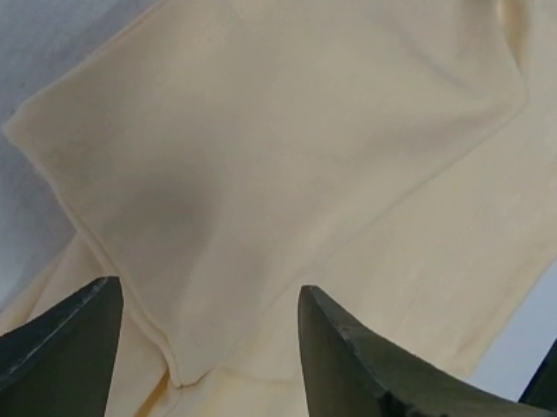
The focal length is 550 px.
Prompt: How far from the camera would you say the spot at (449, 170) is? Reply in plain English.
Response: 10.4 inches.

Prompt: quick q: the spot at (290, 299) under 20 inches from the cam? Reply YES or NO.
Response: YES

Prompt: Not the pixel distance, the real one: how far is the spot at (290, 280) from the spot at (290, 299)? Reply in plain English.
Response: Best guess: 0.9 inches.

